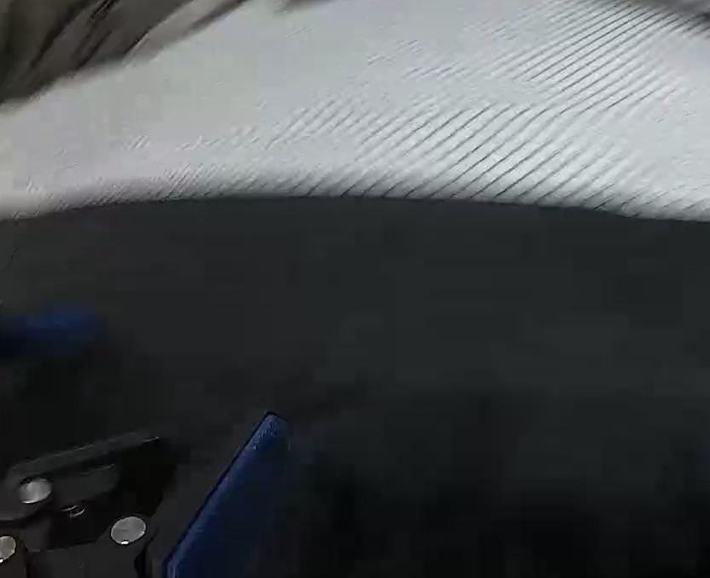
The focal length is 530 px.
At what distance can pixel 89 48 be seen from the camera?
0.507 metres

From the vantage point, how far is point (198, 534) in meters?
0.078

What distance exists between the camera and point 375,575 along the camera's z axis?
0.112 metres

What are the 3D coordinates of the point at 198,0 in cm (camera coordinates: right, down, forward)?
(-18.4, -29.6, 48.1)

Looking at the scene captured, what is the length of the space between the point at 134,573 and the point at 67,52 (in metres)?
0.641

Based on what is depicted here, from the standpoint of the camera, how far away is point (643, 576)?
95 millimetres

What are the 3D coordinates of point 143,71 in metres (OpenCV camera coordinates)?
(-0.192, -0.179, 0.399)

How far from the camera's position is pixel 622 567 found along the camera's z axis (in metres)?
0.098

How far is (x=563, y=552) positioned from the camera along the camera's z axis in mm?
104

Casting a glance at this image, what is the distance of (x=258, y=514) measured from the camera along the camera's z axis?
0.106 metres

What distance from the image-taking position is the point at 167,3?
492mm

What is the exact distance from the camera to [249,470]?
10.3 centimetres

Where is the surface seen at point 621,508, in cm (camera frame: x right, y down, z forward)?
(6.1, 5.5, 10.7)

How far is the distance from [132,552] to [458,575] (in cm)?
7.4
